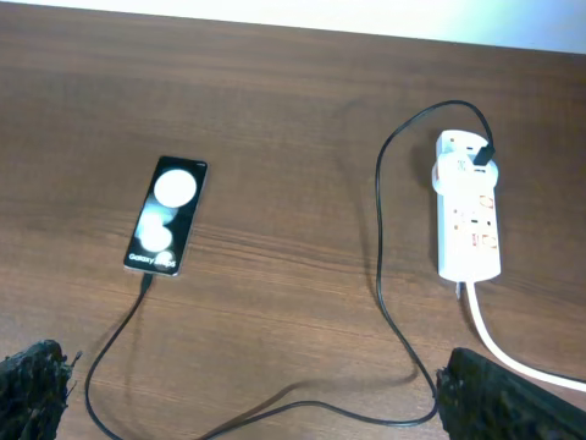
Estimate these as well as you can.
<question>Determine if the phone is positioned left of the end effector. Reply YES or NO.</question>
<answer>YES.</answer>
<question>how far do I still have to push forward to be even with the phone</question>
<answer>38.3 centimetres.</answer>
